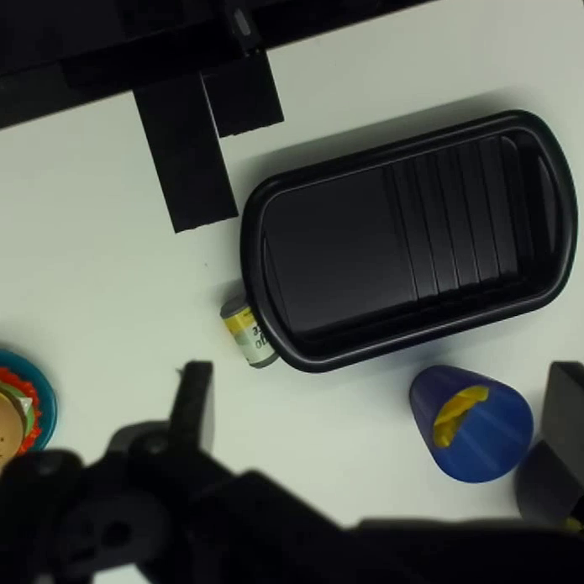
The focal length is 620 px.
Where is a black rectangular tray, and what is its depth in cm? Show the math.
Position in the image: (339, 251)
Edges: (244, 288), (575, 197)
Span in the image = sqrt((575 - 244)^2 + (288 - 197)^2) = 343 px
Physical span: about 25.1 cm
Depth = focal length * physical span / span in the image = 620 * 25.1 / 343 = 45.4 cm
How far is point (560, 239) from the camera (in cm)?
46.5
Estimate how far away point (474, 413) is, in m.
0.437
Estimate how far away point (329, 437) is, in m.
0.527
